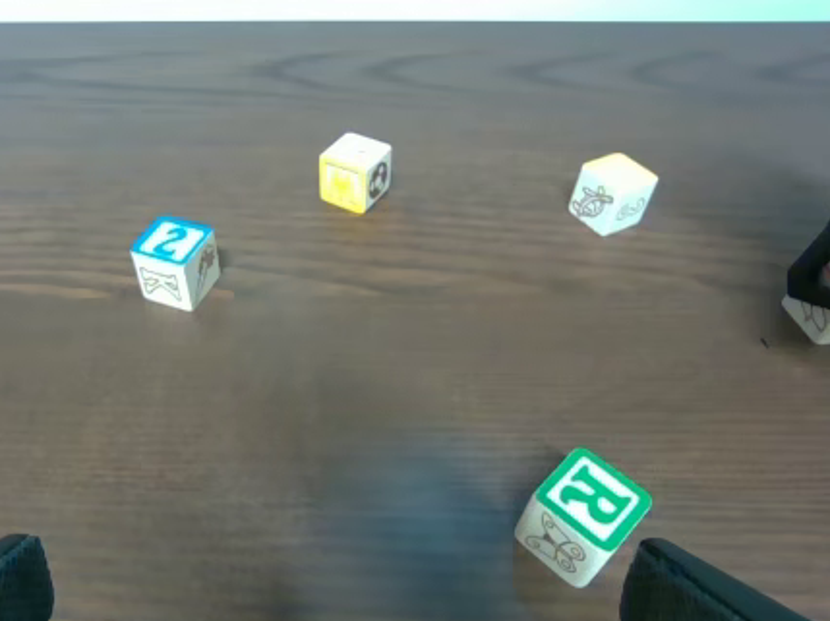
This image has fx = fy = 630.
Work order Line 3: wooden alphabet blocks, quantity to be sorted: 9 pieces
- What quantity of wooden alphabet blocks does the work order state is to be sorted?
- The work order states that 9 pieces are to be sorted.
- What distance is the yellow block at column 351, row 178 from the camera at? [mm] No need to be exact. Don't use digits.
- Three hundred forty-four millimetres
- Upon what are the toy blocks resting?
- A dark wood-grain surface
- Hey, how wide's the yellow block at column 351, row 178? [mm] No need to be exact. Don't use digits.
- Forty-three millimetres
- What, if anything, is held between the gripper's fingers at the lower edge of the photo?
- Nothing is held between the gripper's fingers.
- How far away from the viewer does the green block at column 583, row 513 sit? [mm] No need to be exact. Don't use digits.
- Two hundred three millimetres
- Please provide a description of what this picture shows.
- Several small toy blocks decorated with letters, numbers and drawings are spread out on a dark wood-grain surface, with dark gripper parts visible at the edges.
